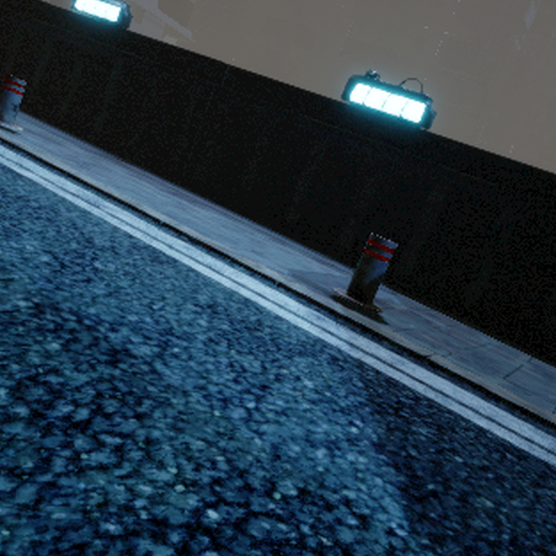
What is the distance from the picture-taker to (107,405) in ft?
5.08

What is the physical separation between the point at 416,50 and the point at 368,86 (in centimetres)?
6496

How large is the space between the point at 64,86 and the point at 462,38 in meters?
59.9

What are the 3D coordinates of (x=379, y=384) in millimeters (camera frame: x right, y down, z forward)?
(501, 523, 2720)

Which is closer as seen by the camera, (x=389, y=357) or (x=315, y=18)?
(x=389, y=357)

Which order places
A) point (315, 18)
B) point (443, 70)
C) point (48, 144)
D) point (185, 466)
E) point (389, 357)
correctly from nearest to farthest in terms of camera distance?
point (185, 466)
point (389, 357)
point (48, 144)
point (443, 70)
point (315, 18)

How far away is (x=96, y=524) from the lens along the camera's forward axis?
1.09 meters

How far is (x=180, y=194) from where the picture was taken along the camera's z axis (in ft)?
25.8

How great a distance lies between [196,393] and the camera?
6.02ft

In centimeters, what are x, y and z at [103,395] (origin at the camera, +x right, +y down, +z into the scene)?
(-47, 33, 160)

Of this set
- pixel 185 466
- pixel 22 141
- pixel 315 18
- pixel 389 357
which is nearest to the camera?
pixel 185 466

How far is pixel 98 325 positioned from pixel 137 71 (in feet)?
27.9

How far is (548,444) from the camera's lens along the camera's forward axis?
2.83 meters

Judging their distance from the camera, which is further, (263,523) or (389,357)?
(389,357)

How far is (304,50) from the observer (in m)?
71.8

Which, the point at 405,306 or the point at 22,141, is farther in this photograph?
the point at 22,141

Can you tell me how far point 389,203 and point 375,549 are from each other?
631 centimetres

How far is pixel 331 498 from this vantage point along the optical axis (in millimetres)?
1501

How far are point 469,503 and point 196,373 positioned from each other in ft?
3.33

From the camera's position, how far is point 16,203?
3.49 meters

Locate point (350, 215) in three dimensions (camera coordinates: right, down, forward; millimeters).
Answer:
(998, -820, 7584)

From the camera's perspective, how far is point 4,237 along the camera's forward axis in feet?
8.91

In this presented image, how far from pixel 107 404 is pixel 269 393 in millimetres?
671
